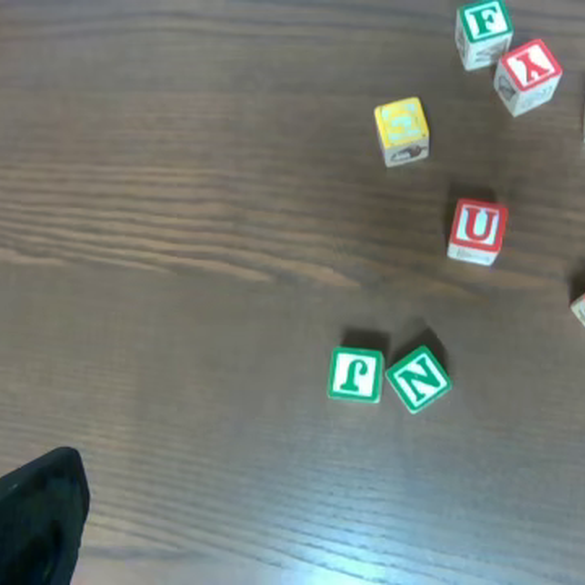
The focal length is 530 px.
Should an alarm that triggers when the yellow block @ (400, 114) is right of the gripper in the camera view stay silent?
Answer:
no
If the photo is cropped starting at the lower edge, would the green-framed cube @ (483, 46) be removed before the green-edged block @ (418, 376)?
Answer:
no
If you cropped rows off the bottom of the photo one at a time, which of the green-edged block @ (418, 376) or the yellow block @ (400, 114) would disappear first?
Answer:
the green-edged block
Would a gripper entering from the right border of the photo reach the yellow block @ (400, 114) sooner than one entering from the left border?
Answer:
yes
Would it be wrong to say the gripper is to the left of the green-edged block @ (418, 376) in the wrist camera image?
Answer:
no
